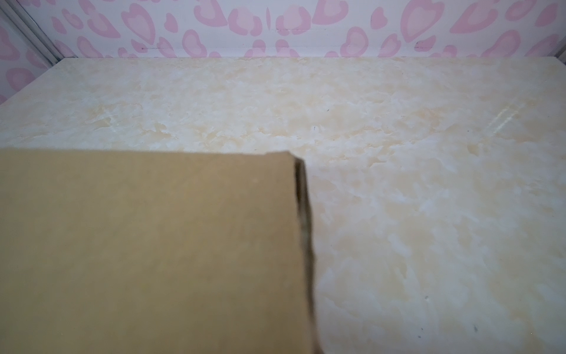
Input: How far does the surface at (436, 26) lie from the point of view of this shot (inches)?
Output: 15.7 in
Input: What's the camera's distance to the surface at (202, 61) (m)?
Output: 0.455 m
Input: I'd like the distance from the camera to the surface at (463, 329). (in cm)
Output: 17.3 cm
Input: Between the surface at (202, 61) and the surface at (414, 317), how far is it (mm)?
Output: 551 mm
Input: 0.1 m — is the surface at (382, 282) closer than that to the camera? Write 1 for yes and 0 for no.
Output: 0
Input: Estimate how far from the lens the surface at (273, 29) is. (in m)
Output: 0.438 m
